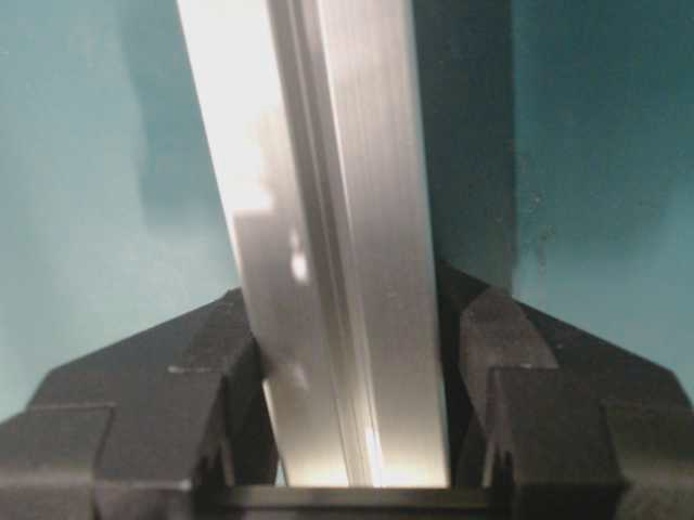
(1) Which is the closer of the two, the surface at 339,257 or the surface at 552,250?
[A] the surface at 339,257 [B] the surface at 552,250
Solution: [A]
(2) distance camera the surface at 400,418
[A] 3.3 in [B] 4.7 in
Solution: [B]
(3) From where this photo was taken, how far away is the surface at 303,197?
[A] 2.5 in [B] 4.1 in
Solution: [B]
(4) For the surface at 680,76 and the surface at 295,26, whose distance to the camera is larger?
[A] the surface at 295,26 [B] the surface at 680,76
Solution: [B]
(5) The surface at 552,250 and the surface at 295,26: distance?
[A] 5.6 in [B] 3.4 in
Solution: [B]
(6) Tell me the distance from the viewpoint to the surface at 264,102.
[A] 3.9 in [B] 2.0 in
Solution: [A]
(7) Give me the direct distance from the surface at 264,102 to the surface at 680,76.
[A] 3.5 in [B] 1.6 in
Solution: [A]
